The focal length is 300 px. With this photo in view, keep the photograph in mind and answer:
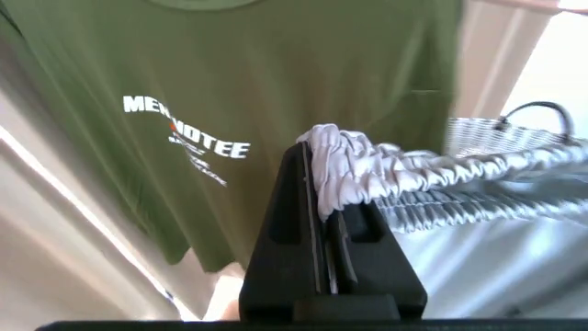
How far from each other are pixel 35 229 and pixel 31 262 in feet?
0.307

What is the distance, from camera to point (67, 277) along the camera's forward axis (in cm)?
61.9

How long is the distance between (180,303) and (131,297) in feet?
0.413

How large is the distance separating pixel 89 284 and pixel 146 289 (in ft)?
0.392

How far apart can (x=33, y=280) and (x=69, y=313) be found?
0.454 ft

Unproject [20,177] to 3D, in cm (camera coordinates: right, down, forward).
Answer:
(-37.0, 1.8, 40.9)

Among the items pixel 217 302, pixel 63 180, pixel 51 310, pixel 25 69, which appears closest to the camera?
pixel 25 69

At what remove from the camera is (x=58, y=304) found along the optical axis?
0.622 meters

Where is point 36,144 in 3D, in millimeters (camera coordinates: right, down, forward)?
(-324, -26, 380)

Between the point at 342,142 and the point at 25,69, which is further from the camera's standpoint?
the point at 25,69

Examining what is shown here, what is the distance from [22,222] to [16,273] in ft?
0.395

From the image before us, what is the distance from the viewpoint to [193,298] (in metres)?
0.792

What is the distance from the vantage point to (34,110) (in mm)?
357

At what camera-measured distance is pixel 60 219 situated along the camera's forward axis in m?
0.475

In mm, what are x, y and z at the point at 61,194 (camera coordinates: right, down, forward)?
(-341, 44, 442)

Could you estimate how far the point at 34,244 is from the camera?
0.541 metres

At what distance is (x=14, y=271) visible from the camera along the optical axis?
0.527 metres

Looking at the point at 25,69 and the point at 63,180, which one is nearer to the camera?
the point at 25,69

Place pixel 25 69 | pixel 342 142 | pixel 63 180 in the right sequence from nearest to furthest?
1. pixel 342 142
2. pixel 25 69
3. pixel 63 180

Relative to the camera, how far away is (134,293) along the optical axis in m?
0.681

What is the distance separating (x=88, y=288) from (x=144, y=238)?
0.804ft

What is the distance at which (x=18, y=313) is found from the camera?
0.559 meters
